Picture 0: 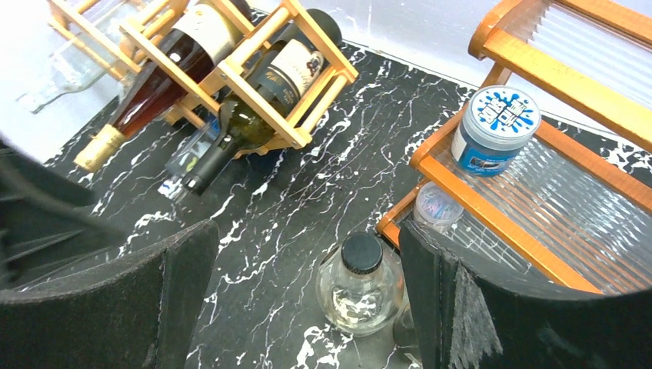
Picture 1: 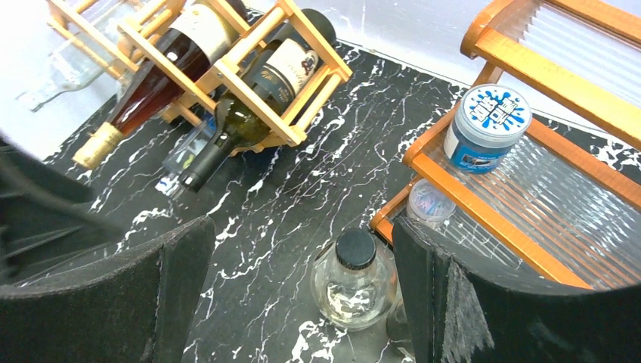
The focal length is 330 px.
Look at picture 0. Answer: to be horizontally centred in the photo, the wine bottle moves right.
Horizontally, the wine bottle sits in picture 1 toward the left.
